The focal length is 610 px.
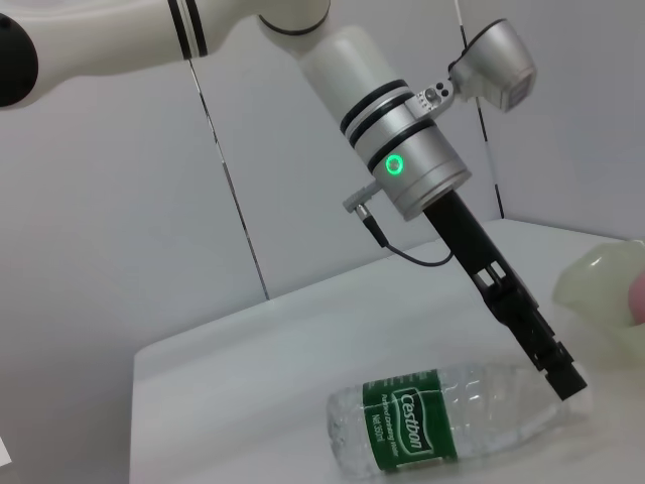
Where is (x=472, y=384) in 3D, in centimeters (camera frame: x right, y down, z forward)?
(9.7, 9.6, 41.6)

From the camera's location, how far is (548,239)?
83.0 cm

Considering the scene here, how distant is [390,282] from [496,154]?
28.4 centimetres

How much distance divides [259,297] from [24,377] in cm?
33.9

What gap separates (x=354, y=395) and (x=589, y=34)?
50.4cm

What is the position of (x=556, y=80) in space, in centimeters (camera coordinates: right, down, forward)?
(28.2, -20.3, 76.5)

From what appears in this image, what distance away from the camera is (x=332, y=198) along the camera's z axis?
928 mm

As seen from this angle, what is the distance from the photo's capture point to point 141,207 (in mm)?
856

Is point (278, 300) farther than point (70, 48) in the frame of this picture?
Yes

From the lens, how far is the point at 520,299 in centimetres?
38.7

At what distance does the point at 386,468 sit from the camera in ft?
1.370

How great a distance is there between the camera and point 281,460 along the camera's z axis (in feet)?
1.626

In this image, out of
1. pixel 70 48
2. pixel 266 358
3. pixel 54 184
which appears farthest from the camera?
pixel 54 184

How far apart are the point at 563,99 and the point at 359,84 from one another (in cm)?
46.3

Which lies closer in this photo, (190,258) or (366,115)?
(366,115)

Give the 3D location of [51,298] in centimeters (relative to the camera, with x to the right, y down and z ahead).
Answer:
(-38.0, 7.6, 84.3)

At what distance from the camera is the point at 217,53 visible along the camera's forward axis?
2.778 ft

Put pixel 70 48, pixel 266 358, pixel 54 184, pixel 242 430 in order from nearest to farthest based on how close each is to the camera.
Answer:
pixel 70 48 < pixel 242 430 < pixel 266 358 < pixel 54 184

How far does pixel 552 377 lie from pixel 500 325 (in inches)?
9.14

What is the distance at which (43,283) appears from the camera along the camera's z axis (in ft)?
2.745

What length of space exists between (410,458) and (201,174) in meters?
0.573

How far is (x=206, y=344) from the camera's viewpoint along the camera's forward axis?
31.96 inches
